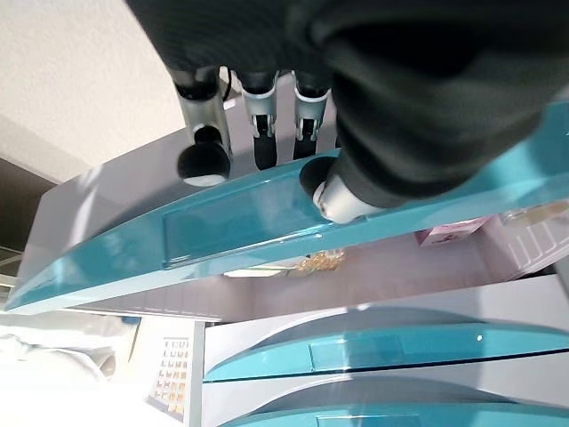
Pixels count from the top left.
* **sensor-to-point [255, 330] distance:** 38.2 cm.
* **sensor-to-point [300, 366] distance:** 33.4 cm.
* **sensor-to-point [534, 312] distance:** 26.8 cm.
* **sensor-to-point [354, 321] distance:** 32.8 cm.
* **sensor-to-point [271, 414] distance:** 32.7 cm.
